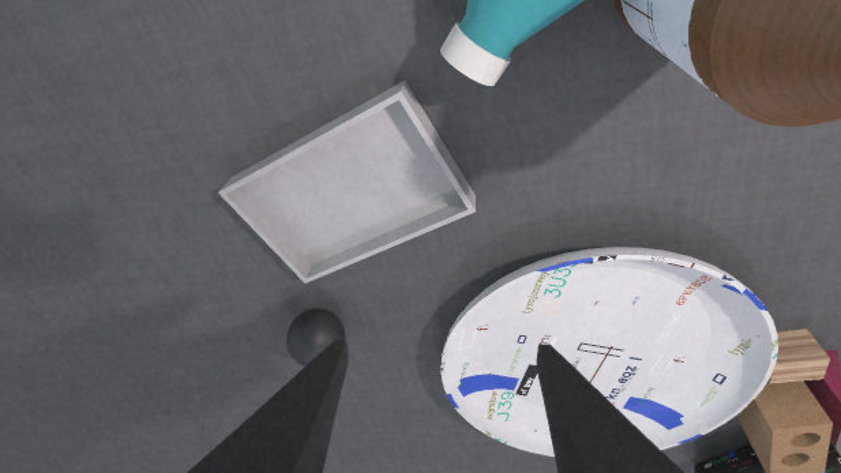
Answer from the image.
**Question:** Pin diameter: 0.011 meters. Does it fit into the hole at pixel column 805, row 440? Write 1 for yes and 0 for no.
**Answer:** 1

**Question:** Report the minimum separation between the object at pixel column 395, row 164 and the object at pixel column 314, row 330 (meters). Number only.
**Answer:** 0.030

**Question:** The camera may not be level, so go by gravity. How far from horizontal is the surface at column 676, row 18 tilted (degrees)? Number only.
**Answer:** 90

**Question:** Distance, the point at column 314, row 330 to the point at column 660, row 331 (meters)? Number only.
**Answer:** 0.254

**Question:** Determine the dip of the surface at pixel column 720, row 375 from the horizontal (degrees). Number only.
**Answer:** 28

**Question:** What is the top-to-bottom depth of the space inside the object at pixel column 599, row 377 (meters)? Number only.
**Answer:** 0.024

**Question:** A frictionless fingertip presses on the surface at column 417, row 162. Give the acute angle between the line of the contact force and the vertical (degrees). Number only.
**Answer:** 0

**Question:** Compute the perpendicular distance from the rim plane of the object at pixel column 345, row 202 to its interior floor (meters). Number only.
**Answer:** 0.014

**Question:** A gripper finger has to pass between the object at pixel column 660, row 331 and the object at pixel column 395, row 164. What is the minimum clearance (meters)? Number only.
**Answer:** 0.051

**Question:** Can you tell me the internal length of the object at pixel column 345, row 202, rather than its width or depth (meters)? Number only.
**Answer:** 0.125

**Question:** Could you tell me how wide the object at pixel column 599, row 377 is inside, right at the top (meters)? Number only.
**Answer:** 0.226

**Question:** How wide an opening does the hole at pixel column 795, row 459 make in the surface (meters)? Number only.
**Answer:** 0.018

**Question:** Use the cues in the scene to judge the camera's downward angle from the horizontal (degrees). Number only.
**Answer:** 52

